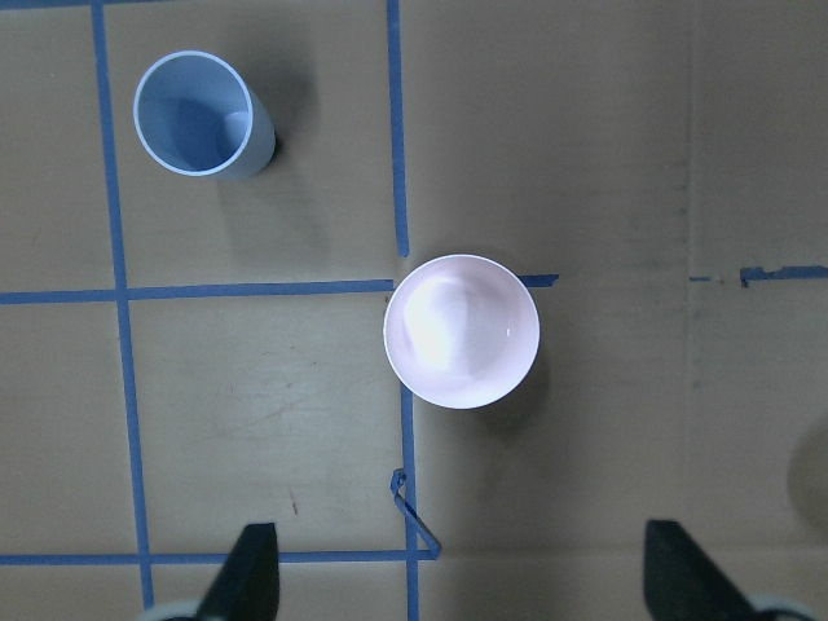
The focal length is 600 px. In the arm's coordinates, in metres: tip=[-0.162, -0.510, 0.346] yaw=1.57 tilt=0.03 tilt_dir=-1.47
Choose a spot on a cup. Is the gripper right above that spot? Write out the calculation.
Cup: at (202, 123)
Going straight down, the gripper lands at: (444, 336)
Offset right in the image ≈ -0.189 m
Offset up in the image ≈ 0.174 m
Image right, in the arm's axes = (cos(yaw), sin(yaw)) = (cos(1.57), sin(1.57)) = (0.001, 1.000)
Image up, in the arm's axes = (-sin(yaw), cos(yaw)) = (-1.000, 0.001)
Move = offset right * image right + offset up * image up = -0.189 * (0.001, 1.000) + 0.174 * (-1.000, 0.001) = (-0.174, -0.189) m
Target = tip + move = (-0.162, -0.510) + (-0.174, -0.189) = (-0.336, -0.699) m
Distance to move = sqrt((-0.174)^2 + (-0.189)^2) = 0.257 m
Lined up (within 0.02 m)? 0.257 >= 0.02, so no
